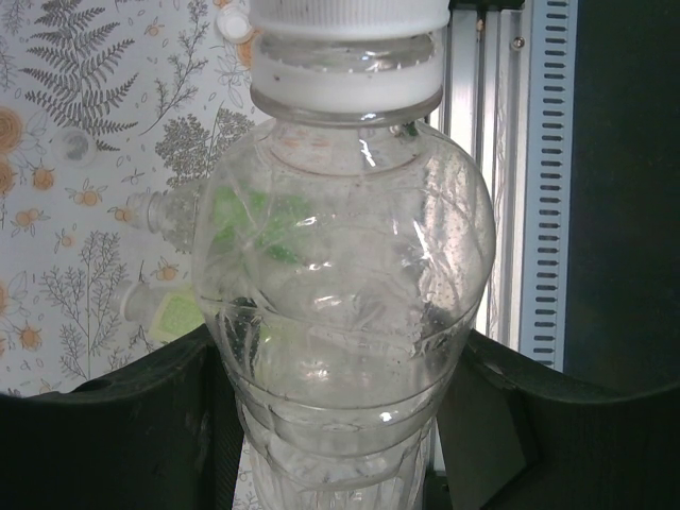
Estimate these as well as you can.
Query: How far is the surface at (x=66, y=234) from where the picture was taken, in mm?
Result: That's 360mm.
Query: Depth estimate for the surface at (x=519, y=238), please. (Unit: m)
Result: Close to 0.367m.
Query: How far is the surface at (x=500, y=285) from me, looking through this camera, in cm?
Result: The camera is 36.7cm from the surface at (x=500, y=285).
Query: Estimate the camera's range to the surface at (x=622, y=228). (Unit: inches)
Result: It's about 14.5in away.
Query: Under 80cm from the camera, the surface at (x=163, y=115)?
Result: yep
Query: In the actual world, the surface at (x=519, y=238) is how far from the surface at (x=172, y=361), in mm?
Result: It comes to 342mm.
